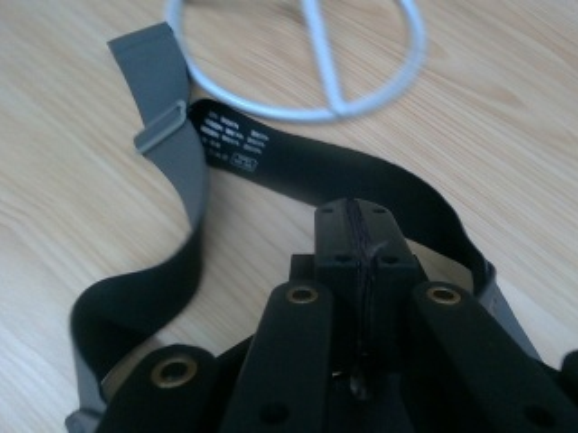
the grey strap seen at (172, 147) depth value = 174 mm
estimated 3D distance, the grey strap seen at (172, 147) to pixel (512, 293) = 161 mm
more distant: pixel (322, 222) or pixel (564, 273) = pixel (564, 273)
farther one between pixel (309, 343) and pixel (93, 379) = pixel (93, 379)
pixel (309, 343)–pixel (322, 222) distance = 45 mm
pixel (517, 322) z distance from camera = 160 mm
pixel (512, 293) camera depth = 166 mm
